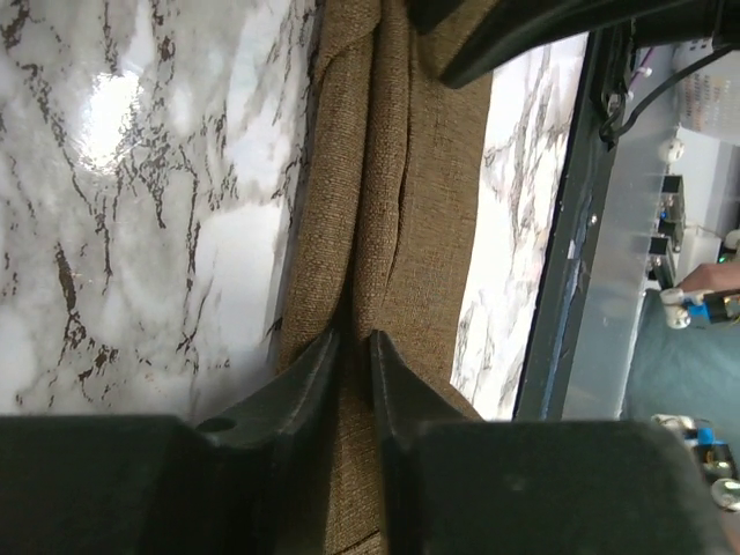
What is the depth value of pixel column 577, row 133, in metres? Roughly 0.362 m from the viewpoint.
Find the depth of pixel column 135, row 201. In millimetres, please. Pixel column 135, row 201 sits about 99 mm away.
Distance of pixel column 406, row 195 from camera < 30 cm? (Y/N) Y
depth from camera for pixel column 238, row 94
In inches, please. Close to 4.5 in.
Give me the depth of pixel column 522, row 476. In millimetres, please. The depth is 31 mm.
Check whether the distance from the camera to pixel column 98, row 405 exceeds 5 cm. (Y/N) Y
